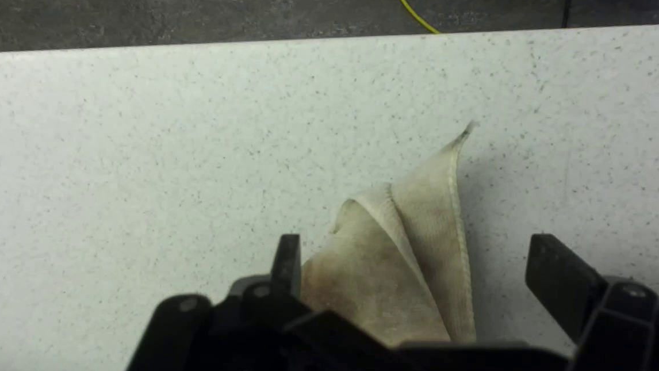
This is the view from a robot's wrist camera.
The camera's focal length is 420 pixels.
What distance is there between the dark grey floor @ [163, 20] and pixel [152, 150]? 112.1 cm.
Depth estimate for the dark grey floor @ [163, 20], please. 125.3 cm.
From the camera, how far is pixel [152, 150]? 29.8 cm.
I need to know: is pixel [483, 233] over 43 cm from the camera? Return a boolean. False
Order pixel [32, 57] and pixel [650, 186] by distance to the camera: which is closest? Pixel [650, 186].
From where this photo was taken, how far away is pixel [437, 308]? 23.0 cm.
